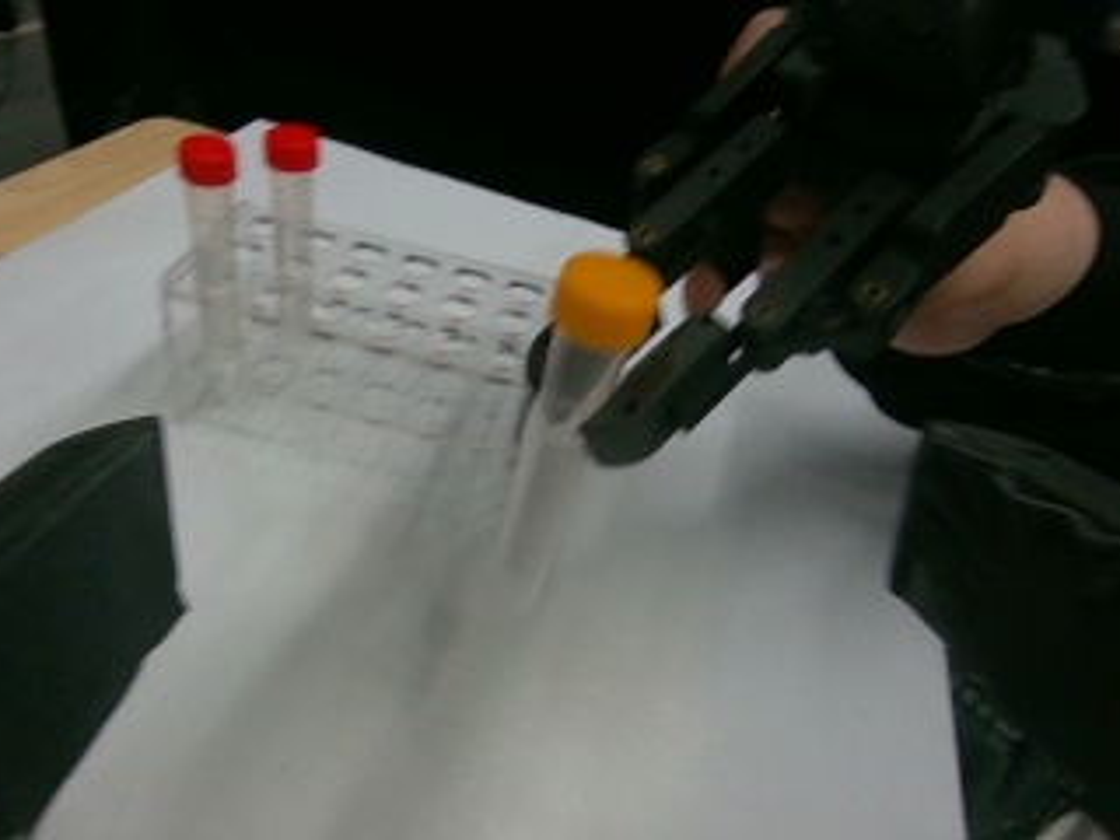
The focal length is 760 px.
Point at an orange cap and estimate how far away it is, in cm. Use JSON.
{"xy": [607, 288], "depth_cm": 15.3}
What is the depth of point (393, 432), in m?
0.321
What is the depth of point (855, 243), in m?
0.168
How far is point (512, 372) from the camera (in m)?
0.293
